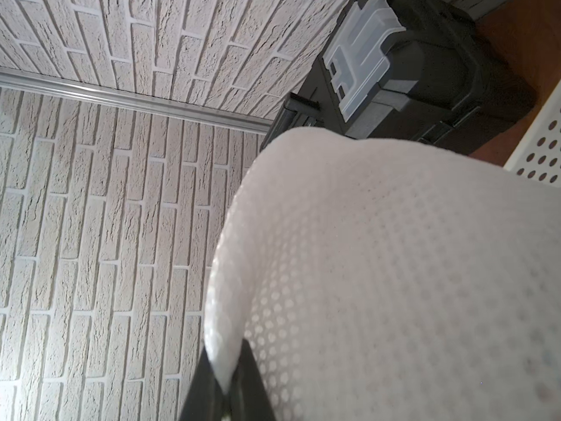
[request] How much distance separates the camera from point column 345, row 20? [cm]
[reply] 40.9 centimeters.
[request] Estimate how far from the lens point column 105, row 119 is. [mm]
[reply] 727 millimeters.
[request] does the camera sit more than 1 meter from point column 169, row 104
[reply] Nope.
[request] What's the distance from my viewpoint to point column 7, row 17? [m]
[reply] 0.445 meters.
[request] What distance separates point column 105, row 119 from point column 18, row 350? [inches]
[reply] 22.6 inches.
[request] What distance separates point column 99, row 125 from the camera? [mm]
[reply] 719 millimeters.
